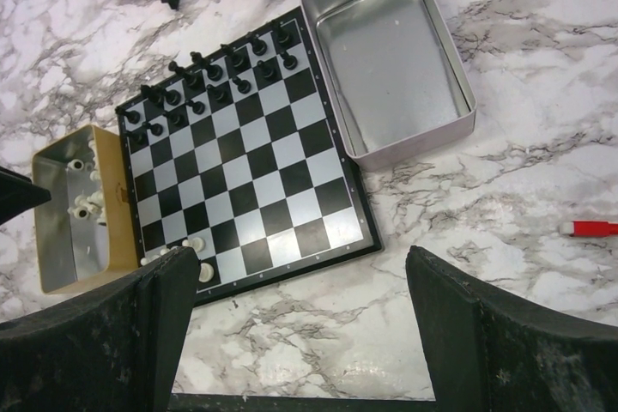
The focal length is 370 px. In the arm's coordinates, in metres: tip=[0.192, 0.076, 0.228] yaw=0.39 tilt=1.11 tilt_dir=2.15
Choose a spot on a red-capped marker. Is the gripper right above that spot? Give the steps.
Red-capped marker: at (580, 227)
Going straight down, the gripper lands at: (395, 271)
Offset right in the image ≈ 0.148 m
Offset up in the image ≈ 0.030 m
Image right, in the arm's axes = (cos(yaw), sin(yaw)) = (cos(0.39), sin(0.39)) = (0.925, 0.380)
Image up, in the arm's axes = (-sin(yaw), cos(yaw)) = (-0.380, 0.925)
Move = offset right × image right + offset up × image up = 0.148 × (0.925, 0.380) + 0.030 × (-0.380, 0.925) = (0.126, 0.084) m
Target = tip + move = (0.192, 0.076) + (0.126, 0.084) = (0.318, 0.160) m
Distance to move = √(0.126² + 0.084²) = 0.151 m
Lined up (within 0.02 m)? 0.151 ≥ 0.02, so no
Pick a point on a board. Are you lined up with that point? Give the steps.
Board: at (244, 180)
Going straight down, the gripper lands at: (395, 271)
Offset right in the image ≈ -0.151 m
Offset up in the image ≈ 0.100 m
Image right, in the arm's axes = (cos(yaw), sin(yaw)) = (cos(0.39), sin(0.39)) = (0.925, 0.380)
Image up, in the arm's axes = (-sin(yaw), cos(yaw)) = (-0.380, 0.925)
Move = offset right × image right + offset up × image up = -0.151 × (0.925, 0.380) + 0.100 × (-0.380, 0.925) = (-0.178, 0.035) m
Target = tip + move = (0.192, 0.076) + (-0.178, 0.035) = (0.014, 0.111) m
Distance to move = √((-0.178)² + 0.035²) = 0.181 m
Lined up (within 0.02 m)? 0.181 ≥ 0.02, so no
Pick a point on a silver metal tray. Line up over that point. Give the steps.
Silver metal tray: at (396, 81)
Going straight down, the gripper lands at: (395, 271)
Offset right in the image ≈ 0.012 m
Offset up in the image ≈ 0.187 m
Image right, in the arm's axes = (cos(yaw), sin(yaw)) = (cos(0.39), sin(0.39)) = (0.925, 0.380)
Image up, in the arm's axes = (-sin(yaw), cos(yaw)) = (-0.380, 0.925)
Move = offset right × image right + offset up × image up = 0.012 × (0.925, 0.380) + 0.187 × (-0.380, 0.925) = (-0.060, 0.178) m
Target = tip + move = (0.192, 0.076) + (-0.060, 0.178) = (0.132, 0.254) m
Distance to move = √((-0.060)² + 0.178²) = 0.188 m
Already lined up (within 0.02 m)? 0.188 ≥ 0.02, so no
